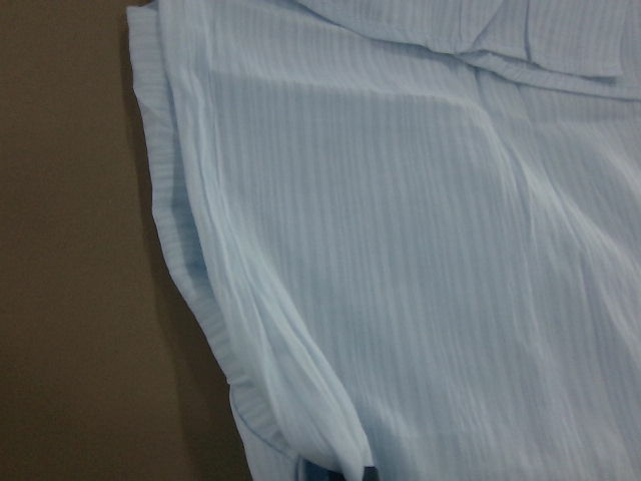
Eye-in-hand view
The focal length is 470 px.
Looking at this photo, what's the depth of the spot at pixel x=202, y=173 in mm? -> Approx. 191 mm
At what distance from the camera does the spot at pixel x=511, y=188 appear in mm? -> Approx. 219 mm
How much depth separates the spot at pixel x=51, y=392 from the spot at pixel x=380, y=167 in mm? -> Approx. 43 mm
Could you tell me how far apart the spot at pixel x=511, y=188 and the spot at pixel x=202, y=173 really are in mm? -> Approx. 141 mm
